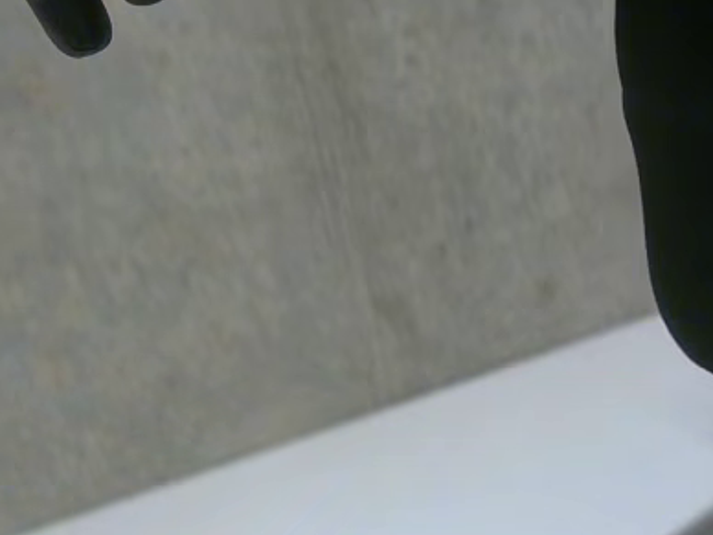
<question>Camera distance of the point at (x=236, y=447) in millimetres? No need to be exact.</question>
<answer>About 750 mm.</answer>
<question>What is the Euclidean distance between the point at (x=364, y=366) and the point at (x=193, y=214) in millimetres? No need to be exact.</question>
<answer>Straight line: 240 mm.</answer>
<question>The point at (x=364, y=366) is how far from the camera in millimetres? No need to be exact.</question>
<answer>Maybe 775 mm.</answer>
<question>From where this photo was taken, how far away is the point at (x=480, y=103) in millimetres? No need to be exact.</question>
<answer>About 763 mm from the camera.</answer>
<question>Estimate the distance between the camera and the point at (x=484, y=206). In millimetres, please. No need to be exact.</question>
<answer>Roughly 784 mm from the viewpoint.</answer>
